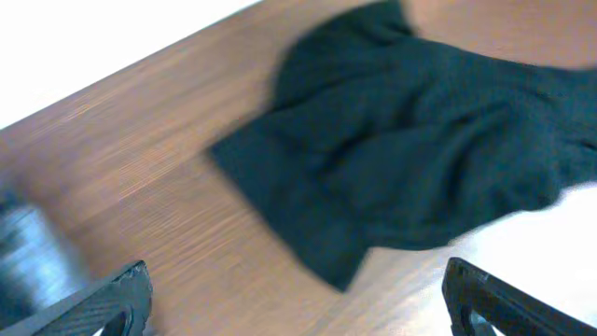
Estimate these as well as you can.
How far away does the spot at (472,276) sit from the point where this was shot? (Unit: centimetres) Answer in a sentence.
The distance between the lens and the spot at (472,276) is 8.0 centimetres.
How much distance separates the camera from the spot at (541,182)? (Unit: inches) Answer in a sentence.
The distance from the camera to the spot at (541,182) is 13.9 inches.
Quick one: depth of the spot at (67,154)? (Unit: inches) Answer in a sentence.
The spot at (67,154) lies at roughly 13.5 inches from the camera.
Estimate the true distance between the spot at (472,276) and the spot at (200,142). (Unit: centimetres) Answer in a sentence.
The distance separating the spot at (472,276) and the spot at (200,142) is roughly 32.5 centimetres.
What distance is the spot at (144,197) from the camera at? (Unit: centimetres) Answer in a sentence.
The camera is separated from the spot at (144,197) by 33.5 centimetres.
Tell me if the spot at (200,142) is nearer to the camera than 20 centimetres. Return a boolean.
False
